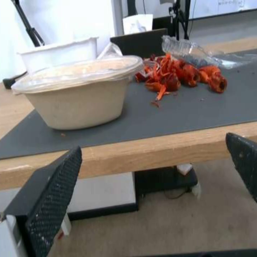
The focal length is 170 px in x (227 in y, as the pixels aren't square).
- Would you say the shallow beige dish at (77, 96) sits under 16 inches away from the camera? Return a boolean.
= True
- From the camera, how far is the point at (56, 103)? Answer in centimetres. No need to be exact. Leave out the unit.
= 25
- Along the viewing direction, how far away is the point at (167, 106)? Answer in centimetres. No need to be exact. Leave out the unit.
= 30
